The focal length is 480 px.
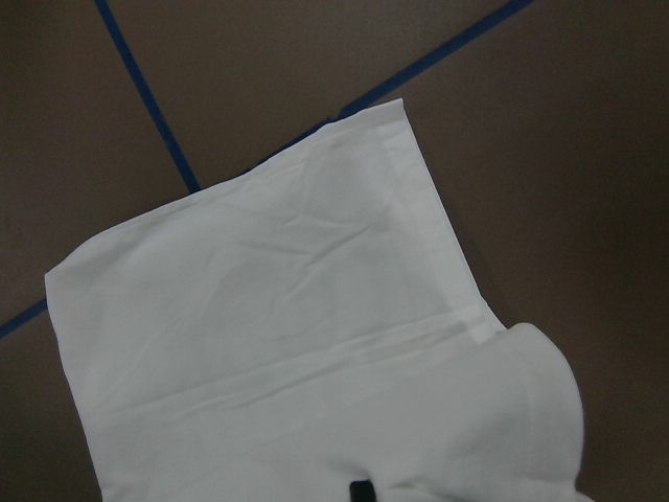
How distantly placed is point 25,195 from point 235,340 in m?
0.247

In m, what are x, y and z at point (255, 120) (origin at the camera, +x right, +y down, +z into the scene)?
(-0.066, -0.106, 0.397)

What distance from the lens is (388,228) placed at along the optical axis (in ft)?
1.171

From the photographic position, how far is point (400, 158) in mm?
364

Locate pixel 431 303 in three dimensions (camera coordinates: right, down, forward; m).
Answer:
(0.068, 0.039, 0.344)

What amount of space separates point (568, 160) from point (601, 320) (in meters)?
0.112

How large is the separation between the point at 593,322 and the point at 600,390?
44 millimetres

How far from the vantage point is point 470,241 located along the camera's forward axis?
0.347 metres

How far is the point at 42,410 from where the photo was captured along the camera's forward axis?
1.349 ft

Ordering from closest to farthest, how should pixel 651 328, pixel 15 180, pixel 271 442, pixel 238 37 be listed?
1. pixel 651 328
2. pixel 271 442
3. pixel 238 37
4. pixel 15 180

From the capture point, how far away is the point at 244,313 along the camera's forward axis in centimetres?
37.5

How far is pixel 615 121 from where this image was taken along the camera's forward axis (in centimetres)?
33.6

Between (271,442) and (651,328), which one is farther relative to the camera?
(271,442)

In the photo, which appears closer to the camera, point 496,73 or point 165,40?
point 496,73

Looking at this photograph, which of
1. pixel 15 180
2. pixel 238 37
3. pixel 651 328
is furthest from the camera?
pixel 15 180

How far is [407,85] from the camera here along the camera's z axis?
0.371 metres

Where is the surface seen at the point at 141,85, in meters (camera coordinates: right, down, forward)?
(-0.171, -0.145, 0.425)

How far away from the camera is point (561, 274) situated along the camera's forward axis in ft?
1.087

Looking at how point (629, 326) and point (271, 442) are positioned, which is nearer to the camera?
point (629, 326)

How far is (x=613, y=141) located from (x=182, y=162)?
12.99 inches

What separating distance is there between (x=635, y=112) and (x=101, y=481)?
0.487 meters

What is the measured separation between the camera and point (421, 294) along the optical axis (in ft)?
1.135

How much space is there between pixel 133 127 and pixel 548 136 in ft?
1.111
